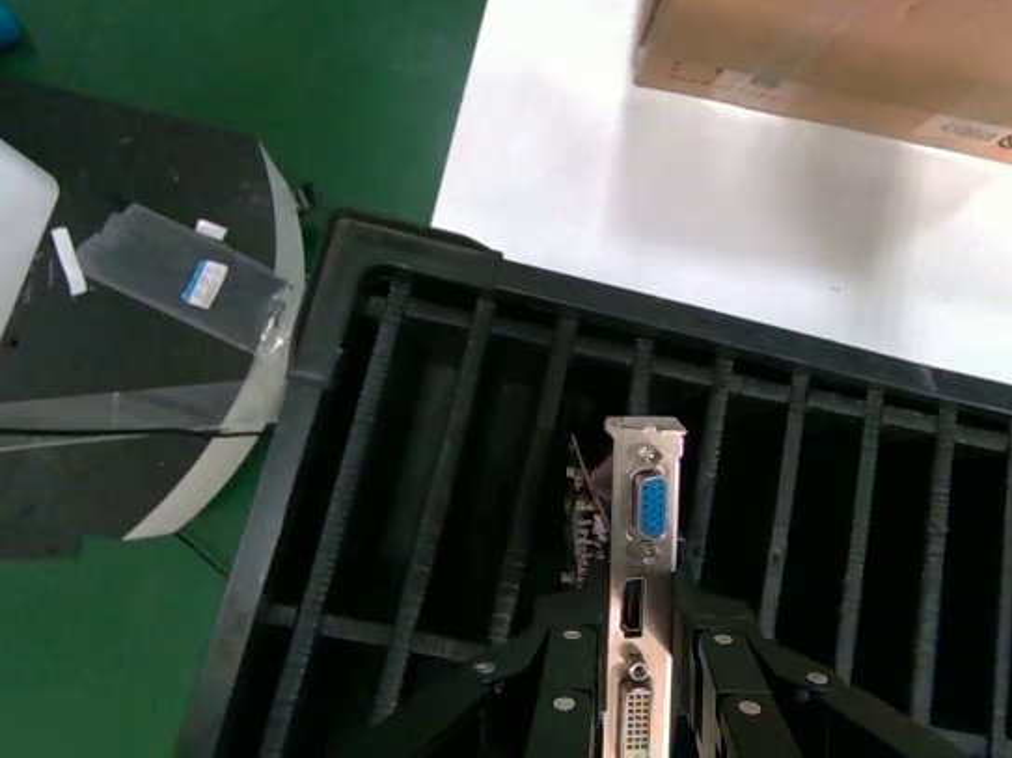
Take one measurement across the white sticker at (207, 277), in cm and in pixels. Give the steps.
True size: about 5.8 cm
Edge pixels: (194, 305), (215, 262)
Size in the image = sqrt((215 - 194)^2 + (305 - 262)^2) = 48 px
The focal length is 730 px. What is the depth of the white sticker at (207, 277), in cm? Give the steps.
Distance from the camera = focal length * true size / size in the image = 730 * 5.8 / 48 = 88.2 cm
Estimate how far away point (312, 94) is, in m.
1.201
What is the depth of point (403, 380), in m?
0.370
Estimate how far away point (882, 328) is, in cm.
50.5
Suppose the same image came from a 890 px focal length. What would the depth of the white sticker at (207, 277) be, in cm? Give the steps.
Distance from the camera = focal length * true size / size in the image = 890 * 5.8 / 48 = 107.5 cm
